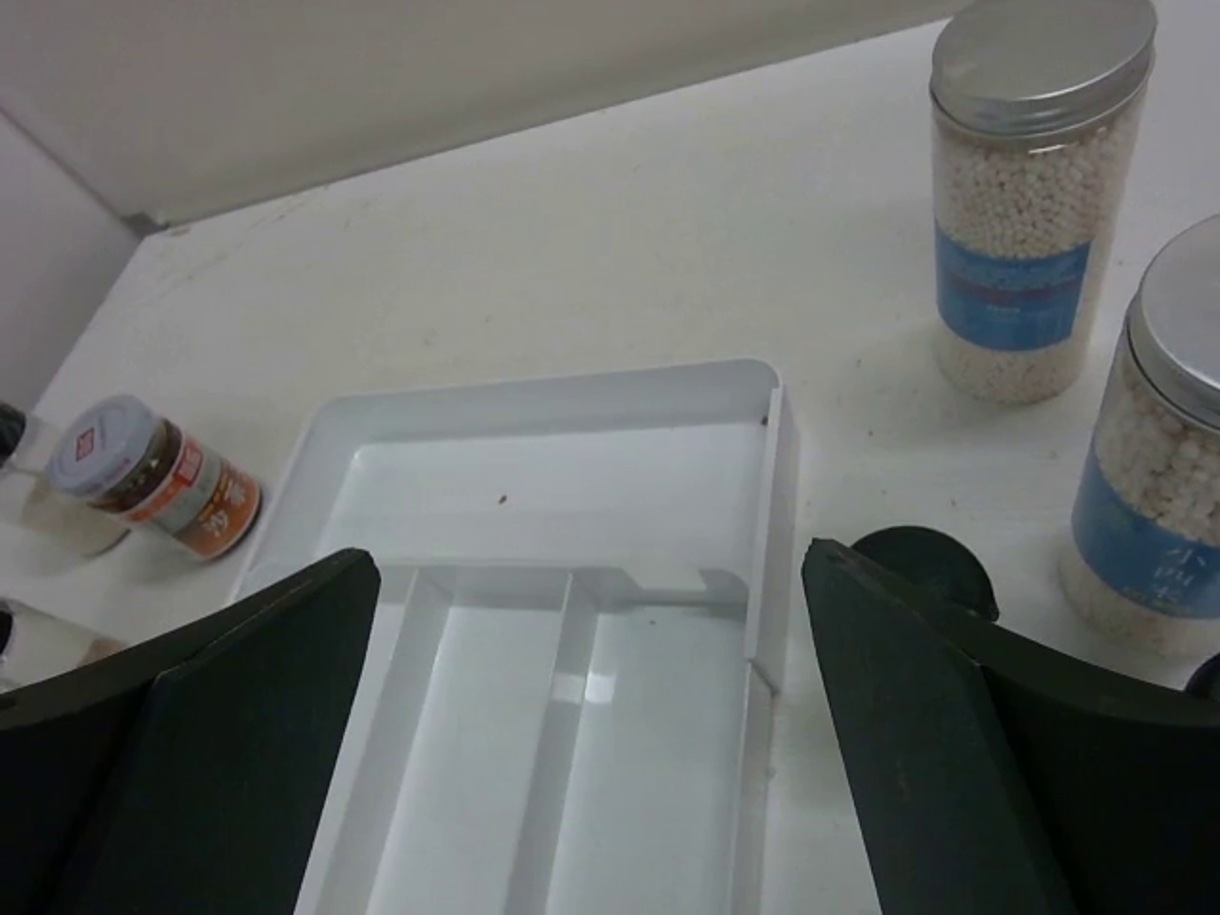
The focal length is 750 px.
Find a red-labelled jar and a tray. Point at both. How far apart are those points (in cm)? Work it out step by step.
Red-labelled jar: pixel (124, 458), depth ~ 38.7 cm
Tray: pixel (578, 538), depth ~ 36.3 cm
Difference in the image plane ~ 24.1 cm
Depth difference = 38.7 - 36.3 = 2.4 cm
Distance = sqrt(difference in the image plane**2 + depth difference**2) = sqrt(24.1**2 + 2.4**2) = 24.2 cm
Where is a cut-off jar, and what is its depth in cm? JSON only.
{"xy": [1039, 81], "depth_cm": 20.8}
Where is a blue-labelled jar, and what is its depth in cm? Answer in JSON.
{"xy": [1140, 563], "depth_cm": 21.1}
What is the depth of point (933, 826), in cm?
9.1
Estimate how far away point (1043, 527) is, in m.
0.289
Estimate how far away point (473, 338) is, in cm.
47.5
